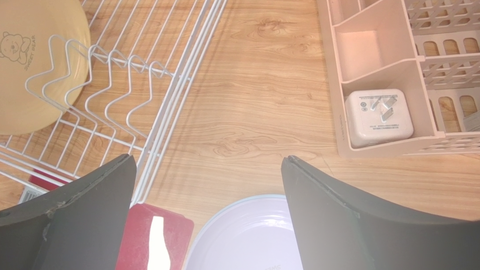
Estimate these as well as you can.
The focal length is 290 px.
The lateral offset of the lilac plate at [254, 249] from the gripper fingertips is 5.3 cm to the right.
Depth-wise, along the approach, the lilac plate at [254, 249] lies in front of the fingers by 1.8 cm.
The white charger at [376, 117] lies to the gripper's right.
